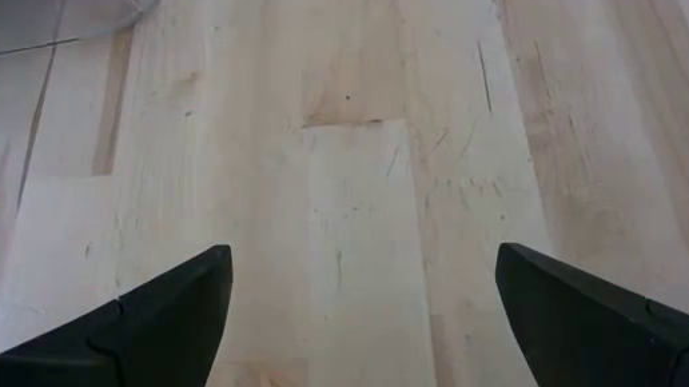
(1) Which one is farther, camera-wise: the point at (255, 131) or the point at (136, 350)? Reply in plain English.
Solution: I'd go with the point at (255, 131).
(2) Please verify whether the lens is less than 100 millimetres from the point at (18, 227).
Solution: No.
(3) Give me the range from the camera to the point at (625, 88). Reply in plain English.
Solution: That's 175 millimetres.
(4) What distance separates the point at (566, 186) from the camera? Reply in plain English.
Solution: Approximately 164 millimetres.
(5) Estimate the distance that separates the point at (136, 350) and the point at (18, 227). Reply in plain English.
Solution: I'd say 165 millimetres.
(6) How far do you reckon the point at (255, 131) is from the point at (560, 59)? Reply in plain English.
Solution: They're about 132 millimetres apart.
